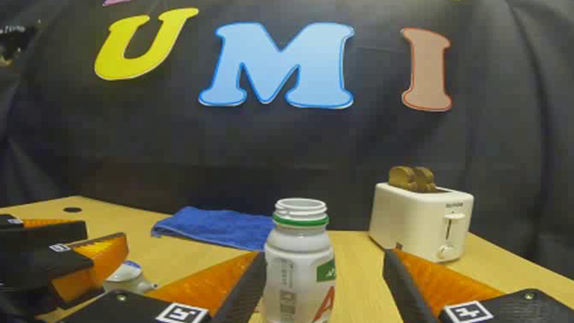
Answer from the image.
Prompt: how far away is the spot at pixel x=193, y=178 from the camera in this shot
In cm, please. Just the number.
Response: 65.2

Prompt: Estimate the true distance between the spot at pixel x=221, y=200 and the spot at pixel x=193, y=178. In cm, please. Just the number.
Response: 9.1

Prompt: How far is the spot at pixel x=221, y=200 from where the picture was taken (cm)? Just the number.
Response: 64.4

